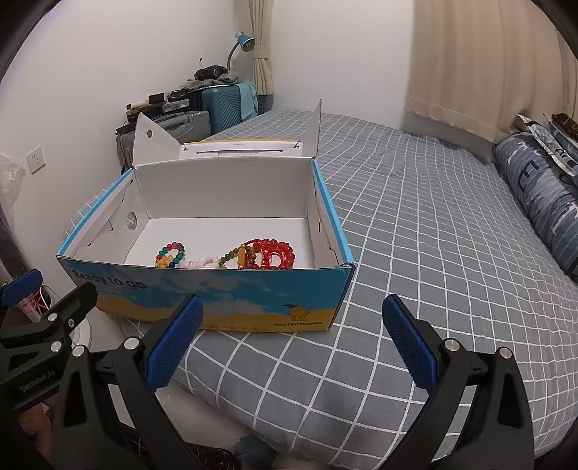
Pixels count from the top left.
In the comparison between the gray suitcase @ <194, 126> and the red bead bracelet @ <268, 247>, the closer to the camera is the red bead bracelet.
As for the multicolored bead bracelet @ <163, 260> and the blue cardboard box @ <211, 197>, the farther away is the blue cardboard box.
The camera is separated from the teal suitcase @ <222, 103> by 0.977 metres.
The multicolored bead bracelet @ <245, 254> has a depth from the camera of 0.311 metres.
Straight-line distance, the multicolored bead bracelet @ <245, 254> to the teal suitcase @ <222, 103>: 1.026 metres.
